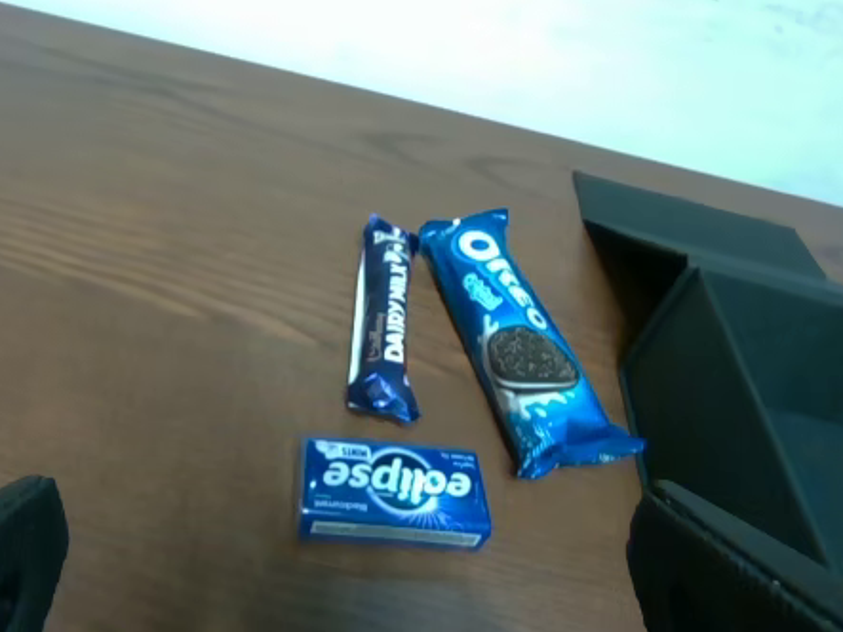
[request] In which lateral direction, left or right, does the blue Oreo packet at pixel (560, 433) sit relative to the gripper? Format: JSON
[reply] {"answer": "right"}
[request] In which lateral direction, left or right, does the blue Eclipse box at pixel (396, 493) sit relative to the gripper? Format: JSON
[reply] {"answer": "right"}
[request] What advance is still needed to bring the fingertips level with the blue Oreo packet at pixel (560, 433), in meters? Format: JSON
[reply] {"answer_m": 0.15}
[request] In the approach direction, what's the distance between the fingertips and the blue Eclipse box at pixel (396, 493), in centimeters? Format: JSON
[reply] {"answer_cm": 11}
